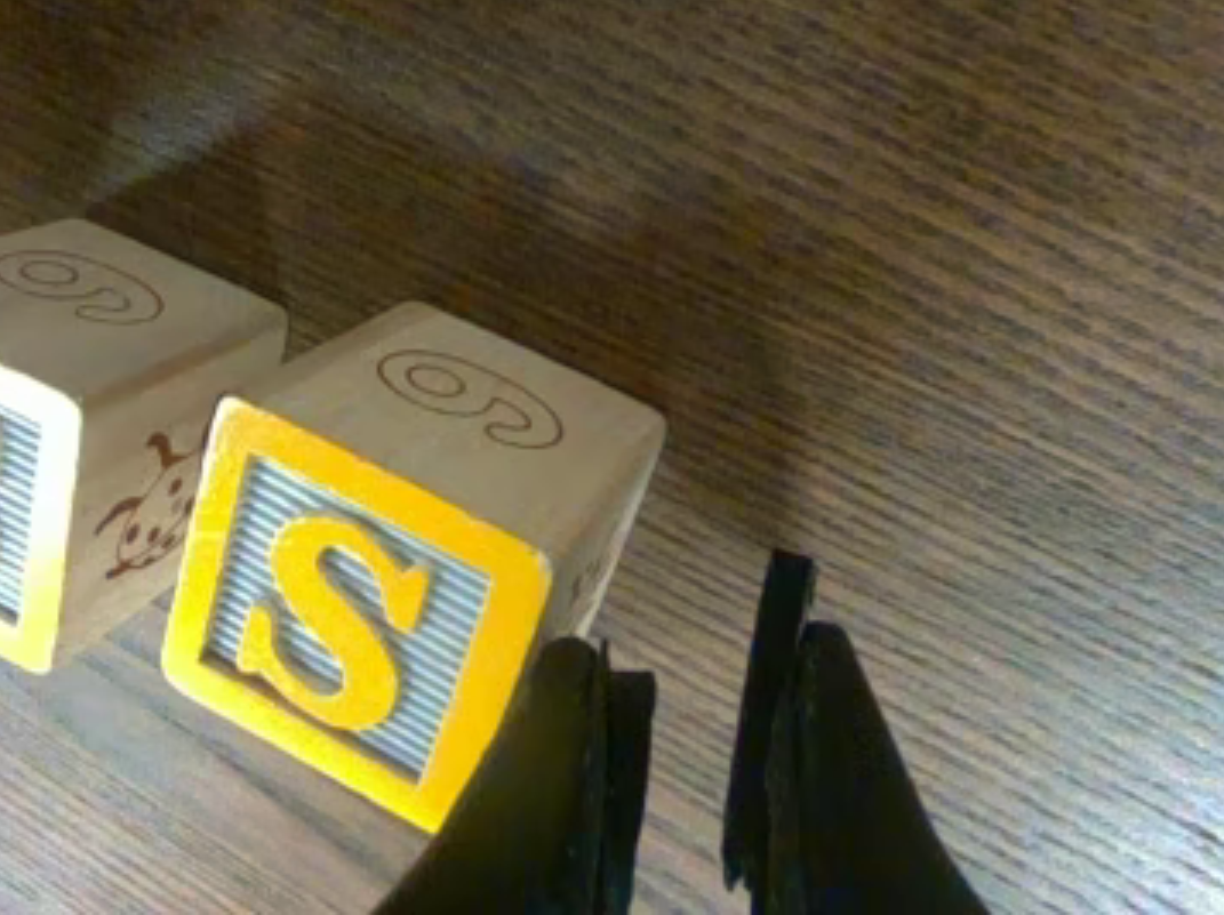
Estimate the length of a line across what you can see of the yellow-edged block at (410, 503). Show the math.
Real size ~ 4.1 cm
Edges: (288, 748), (494, 338)
Apparent size = sqrt((494 - 288)**2 + (748 - 338)**2) = 459 px
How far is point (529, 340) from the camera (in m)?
0.113
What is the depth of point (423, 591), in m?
0.087
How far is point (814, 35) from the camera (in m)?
0.097
